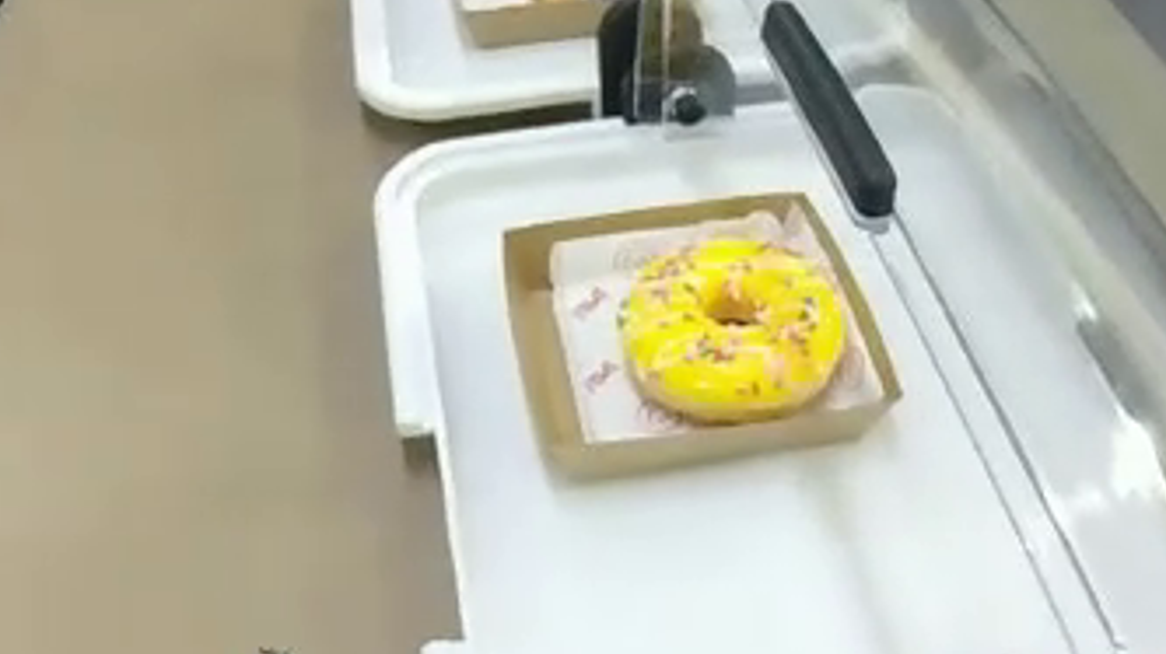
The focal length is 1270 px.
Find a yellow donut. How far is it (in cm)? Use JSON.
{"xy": [733, 327], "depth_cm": 51.4}
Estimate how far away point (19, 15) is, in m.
0.787
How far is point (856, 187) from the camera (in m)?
0.322
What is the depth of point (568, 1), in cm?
70.4
